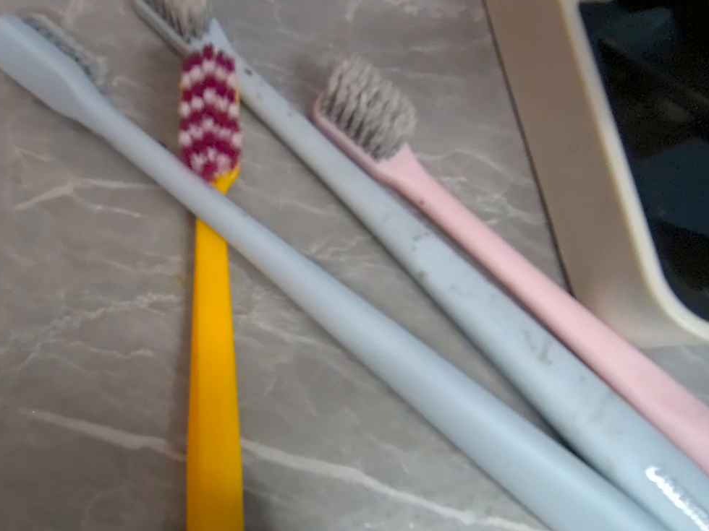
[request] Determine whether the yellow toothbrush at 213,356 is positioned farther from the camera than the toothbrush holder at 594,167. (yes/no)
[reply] no
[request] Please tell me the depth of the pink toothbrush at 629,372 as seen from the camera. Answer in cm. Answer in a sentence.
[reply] The pink toothbrush at 629,372 has a depth from the camera of 12.4 centimetres.
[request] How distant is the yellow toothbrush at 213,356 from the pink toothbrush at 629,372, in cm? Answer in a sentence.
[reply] The distance separating the pink toothbrush at 629,372 and the yellow toothbrush at 213,356 is roughly 8.9 centimetres.
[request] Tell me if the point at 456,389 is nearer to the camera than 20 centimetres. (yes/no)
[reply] yes
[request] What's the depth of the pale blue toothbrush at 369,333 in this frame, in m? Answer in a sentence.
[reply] The range from the camera to the pale blue toothbrush at 369,333 is 0.105 metres.
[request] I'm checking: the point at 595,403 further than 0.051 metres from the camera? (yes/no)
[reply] yes
